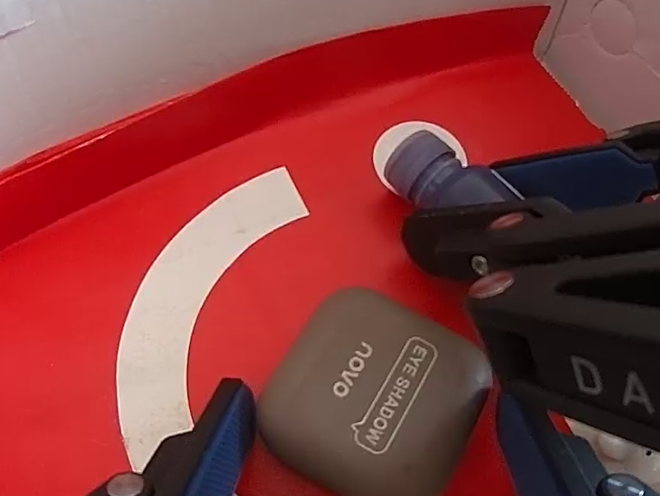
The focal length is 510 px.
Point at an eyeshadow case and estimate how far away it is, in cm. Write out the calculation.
Position in the image: (374, 402)
Endpoints: (286, 354), (463, 449)
Apparent span = sqrt((463 - 286)^2 + (449 - 354)^2) = 201 px
Real span ≈ 4.6 cm
Distance from the camera = focal length * real span / apparent span = 510 * 4.6 / 201 = 11.7 cm
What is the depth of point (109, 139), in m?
0.129
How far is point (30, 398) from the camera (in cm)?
11.4
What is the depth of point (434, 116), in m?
0.174
